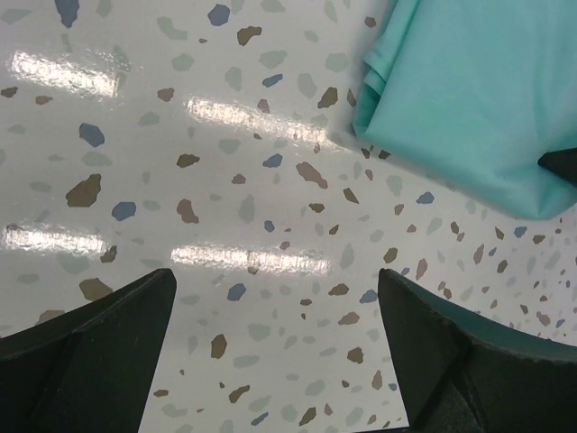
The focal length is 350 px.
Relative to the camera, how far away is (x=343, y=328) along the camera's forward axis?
1.021 feet

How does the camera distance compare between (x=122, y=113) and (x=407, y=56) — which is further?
(x=407, y=56)

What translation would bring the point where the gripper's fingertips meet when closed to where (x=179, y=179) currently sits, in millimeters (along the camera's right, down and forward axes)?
(-71, -52, 94)

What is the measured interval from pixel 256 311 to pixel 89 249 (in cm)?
12.8

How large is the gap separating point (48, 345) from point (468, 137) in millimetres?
309

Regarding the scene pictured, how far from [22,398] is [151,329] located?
6.0 centimetres

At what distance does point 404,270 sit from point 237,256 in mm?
157

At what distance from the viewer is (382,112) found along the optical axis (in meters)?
0.259

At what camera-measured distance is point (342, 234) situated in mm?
294

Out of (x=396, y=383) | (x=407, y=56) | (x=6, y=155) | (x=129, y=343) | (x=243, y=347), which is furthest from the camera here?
(x=396, y=383)

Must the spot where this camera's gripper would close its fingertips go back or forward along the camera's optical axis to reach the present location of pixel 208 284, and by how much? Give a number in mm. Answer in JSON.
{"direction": "forward", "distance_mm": 114}

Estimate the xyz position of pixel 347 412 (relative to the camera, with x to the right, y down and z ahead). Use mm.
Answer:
(50, 183, 330)

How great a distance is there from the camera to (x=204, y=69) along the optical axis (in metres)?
0.235

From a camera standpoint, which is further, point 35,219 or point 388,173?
point 388,173

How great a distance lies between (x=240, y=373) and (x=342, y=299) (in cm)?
10.4

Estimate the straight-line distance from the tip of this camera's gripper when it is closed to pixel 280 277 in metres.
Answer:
0.135

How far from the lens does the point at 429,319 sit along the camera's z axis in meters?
0.095

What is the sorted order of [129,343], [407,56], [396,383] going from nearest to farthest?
[129,343], [407,56], [396,383]

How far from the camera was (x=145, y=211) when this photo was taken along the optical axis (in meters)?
0.238

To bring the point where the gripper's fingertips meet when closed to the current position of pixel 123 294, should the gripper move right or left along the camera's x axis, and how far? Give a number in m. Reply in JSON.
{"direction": "left", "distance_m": 0.046}

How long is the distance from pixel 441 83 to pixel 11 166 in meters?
0.301

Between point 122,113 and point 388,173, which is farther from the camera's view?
point 388,173

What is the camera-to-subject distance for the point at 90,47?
0.211 meters

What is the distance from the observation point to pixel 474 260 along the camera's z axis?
0.353m

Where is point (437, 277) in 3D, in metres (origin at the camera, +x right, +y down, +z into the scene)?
(0.139, 0.056, 0.340)

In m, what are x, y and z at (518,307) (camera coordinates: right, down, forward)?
(0.252, 0.098, 0.390)

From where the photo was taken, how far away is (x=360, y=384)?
32.9 cm
